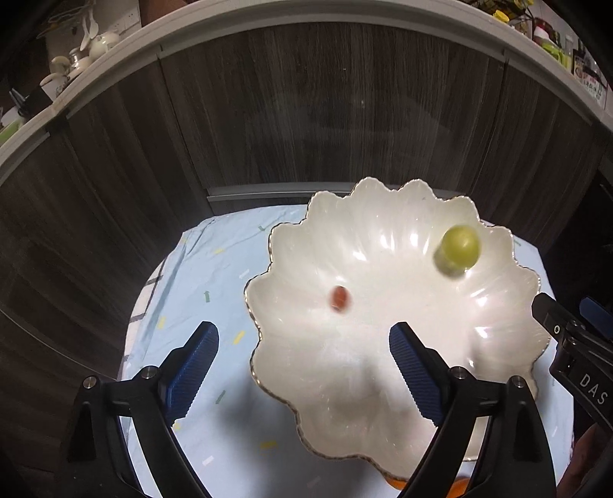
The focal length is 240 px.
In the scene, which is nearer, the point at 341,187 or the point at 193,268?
the point at 193,268

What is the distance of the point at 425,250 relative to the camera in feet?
0.83

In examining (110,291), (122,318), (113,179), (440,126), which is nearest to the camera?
(440,126)

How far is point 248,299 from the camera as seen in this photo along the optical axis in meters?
0.17

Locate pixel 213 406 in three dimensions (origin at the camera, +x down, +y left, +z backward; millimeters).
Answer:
(135, 83, -177)

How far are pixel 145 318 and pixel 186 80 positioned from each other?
379 millimetres

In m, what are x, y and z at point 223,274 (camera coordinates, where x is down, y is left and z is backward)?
(0.016, 0.095, -0.267)

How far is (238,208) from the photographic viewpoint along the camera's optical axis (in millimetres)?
508

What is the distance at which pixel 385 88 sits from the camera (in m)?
0.28

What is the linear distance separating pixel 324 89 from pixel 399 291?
1.034 ft

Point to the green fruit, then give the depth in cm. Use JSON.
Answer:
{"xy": [458, 247], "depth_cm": 20.6}

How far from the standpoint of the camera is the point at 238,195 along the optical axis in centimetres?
47.6

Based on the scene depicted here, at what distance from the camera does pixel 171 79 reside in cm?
27.0

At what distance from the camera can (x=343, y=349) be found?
204 millimetres

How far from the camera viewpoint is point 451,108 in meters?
0.28

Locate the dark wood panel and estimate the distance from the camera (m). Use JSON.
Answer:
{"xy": [326, 115], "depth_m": 0.335}

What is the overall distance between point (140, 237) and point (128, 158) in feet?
1.01

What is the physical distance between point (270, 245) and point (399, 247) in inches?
5.94

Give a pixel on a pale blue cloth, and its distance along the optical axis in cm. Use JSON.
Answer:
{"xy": [215, 276], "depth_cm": 26.6}

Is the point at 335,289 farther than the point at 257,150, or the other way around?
the point at 257,150

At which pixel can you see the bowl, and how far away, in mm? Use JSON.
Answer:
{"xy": [383, 383], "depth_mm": 181}
